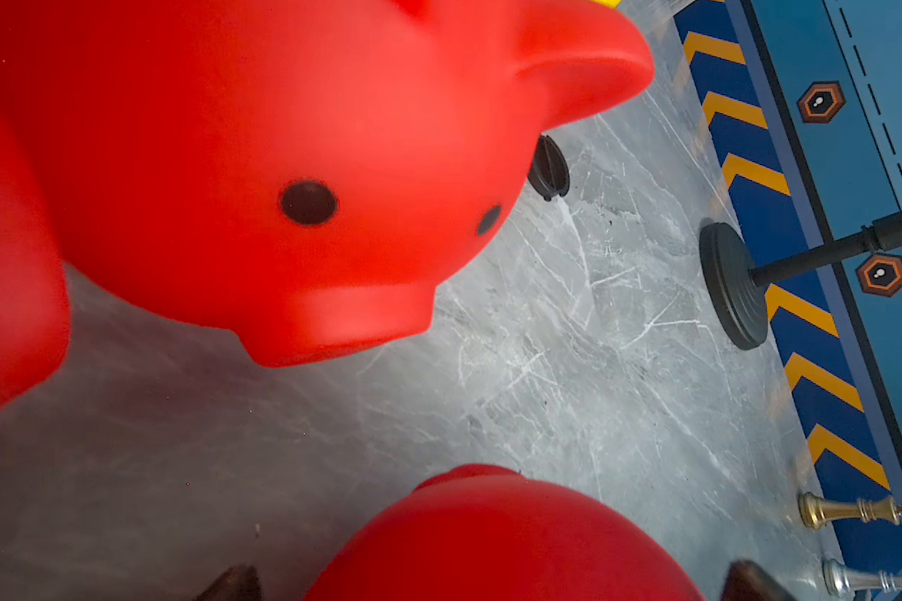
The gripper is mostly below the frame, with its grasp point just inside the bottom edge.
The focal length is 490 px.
How far ahead along the tool axis is the red piggy bank at x=281, y=70 from the TCP (cm)? A rough figure will do.
Answer: 1
In image terms, is the red piggy bank at x=281, y=70 left of the end effector?
Answer: Yes.
